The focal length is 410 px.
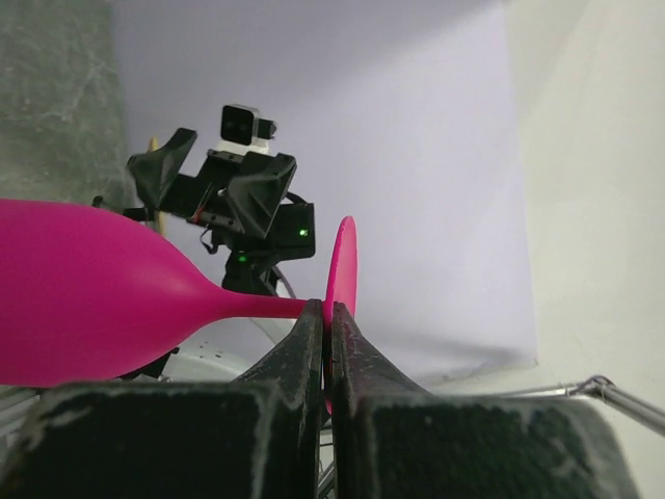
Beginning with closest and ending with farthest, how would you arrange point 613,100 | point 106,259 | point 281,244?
point 106,259 → point 281,244 → point 613,100

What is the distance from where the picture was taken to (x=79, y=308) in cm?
15.0

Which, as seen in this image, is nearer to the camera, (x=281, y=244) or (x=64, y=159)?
(x=281, y=244)

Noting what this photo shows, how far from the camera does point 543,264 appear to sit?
0.949 meters

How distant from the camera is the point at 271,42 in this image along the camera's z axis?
35.74 inches

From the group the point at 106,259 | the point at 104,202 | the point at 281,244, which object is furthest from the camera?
the point at 104,202

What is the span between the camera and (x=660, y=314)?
0.957 m

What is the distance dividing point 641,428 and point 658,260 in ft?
1.337

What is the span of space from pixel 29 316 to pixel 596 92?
1137mm

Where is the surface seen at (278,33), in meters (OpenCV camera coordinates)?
(-0.117, -0.490, 0.907)

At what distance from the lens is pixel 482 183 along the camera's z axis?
3.029 ft

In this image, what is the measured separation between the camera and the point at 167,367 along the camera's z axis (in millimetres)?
594

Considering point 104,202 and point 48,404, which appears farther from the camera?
point 104,202

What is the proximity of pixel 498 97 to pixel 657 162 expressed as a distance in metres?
0.410

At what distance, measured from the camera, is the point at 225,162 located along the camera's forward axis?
46.7 cm

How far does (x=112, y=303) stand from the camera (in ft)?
0.504

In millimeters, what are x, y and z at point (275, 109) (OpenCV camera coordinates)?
(-124, -318, 907)

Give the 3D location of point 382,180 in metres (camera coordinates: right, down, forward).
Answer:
(0.116, -0.161, 0.916)

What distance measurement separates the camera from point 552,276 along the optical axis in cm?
95.1

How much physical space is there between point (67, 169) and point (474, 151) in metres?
0.806

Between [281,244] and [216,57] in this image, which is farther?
[216,57]

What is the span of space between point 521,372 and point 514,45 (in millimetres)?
762

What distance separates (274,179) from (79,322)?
28.9cm
